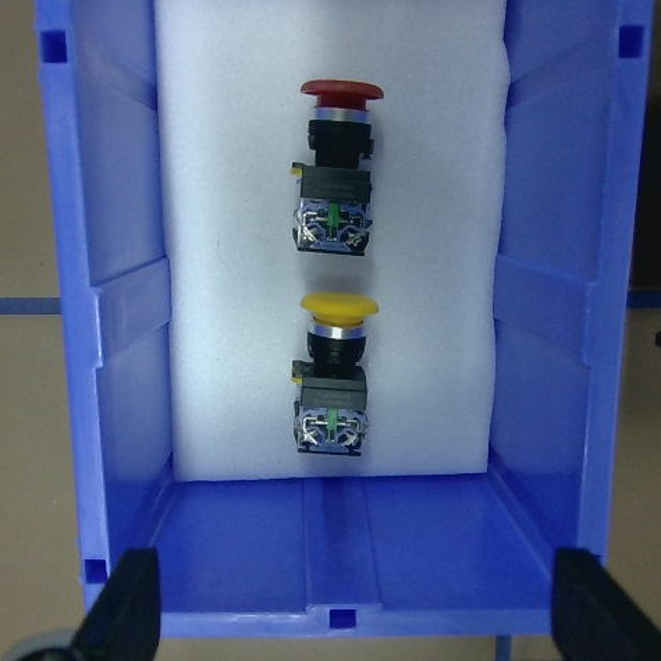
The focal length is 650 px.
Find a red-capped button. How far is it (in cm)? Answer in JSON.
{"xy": [337, 93], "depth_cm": 28.6}
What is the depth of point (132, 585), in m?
0.13
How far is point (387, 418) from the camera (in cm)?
34.6
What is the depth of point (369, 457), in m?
0.35
